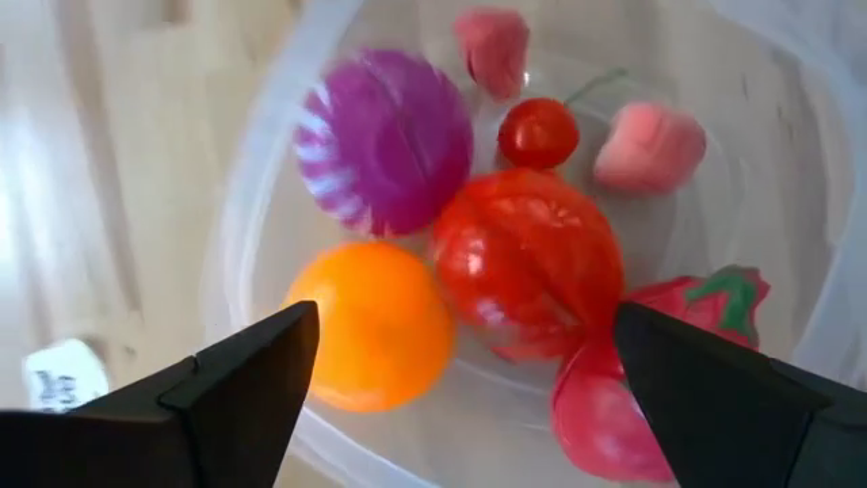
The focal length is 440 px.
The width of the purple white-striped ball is 1.9 inches.
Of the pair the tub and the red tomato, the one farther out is the tub.
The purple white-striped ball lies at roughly 4.6 inches from the camera.
